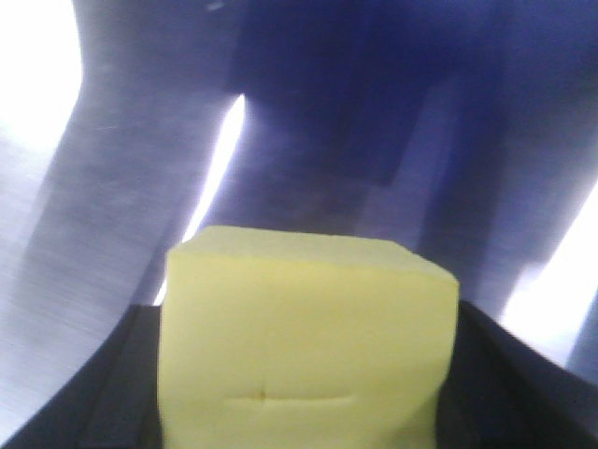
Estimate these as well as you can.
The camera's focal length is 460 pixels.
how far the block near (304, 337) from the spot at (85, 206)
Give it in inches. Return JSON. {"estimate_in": 8.2}
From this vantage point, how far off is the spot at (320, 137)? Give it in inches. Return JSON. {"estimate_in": 9.5}
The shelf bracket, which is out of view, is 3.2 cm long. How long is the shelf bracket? 3.2 cm
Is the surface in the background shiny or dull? Shiny, with bright reflections
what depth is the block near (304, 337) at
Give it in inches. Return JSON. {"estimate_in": 3.1}
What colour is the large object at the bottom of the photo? Pale yellow
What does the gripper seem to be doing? Holding or gripping an object
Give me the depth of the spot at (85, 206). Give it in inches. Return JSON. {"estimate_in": 9.9}
